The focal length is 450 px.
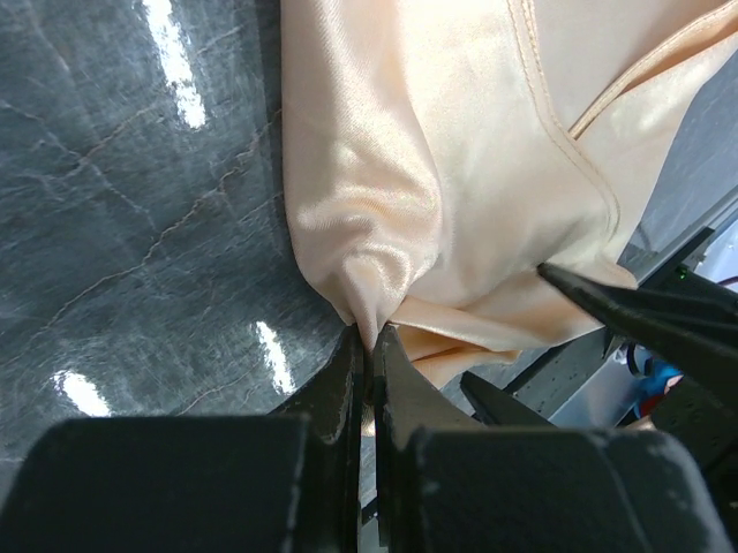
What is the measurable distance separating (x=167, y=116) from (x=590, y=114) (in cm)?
18.1

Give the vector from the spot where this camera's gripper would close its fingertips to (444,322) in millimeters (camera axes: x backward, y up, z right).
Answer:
(-19, 2, 27)

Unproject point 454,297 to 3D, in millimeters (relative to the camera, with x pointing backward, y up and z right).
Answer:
(-185, -8, 32)

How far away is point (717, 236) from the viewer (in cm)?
55.4

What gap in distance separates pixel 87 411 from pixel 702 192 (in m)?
0.492

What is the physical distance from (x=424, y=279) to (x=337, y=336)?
0.039 m

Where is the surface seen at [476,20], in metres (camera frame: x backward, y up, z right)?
(-0.129, 0.075, 0.029)

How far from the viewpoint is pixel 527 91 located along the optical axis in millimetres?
162

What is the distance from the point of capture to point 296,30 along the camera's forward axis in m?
0.094

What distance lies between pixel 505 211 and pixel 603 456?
167 millimetres

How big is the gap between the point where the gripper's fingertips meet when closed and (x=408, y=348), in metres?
0.025

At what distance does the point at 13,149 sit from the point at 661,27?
0.245 m

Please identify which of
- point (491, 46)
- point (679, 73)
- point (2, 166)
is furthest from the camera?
point (679, 73)

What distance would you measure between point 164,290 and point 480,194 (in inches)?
4.71

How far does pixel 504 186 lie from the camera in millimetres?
183

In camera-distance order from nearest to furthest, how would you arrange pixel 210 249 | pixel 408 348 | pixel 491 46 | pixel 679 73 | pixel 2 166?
pixel 2 166 → pixel 210 249 → pixel 491 46 → pixel 408 348 → pixel 679 73

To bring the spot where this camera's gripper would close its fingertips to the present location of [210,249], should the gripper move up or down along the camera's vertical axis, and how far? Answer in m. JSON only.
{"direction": "up", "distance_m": 0.026}

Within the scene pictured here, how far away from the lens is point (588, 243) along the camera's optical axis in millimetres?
232

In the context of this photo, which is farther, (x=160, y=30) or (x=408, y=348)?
(x=408, y=348)

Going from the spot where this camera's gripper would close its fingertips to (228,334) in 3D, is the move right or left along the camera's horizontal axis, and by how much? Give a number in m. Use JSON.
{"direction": "left", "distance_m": 0.040}

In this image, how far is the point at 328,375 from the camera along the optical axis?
0.323 ft

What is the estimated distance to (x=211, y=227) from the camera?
0.354ft

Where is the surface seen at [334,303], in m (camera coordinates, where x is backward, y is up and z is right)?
(-0.138, -0.008, -0.012)

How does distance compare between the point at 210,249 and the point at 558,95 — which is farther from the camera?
the point at 558,95

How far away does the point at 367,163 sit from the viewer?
0.124 meters

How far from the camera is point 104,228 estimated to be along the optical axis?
0.302 feet

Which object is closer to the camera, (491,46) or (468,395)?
(491,46)
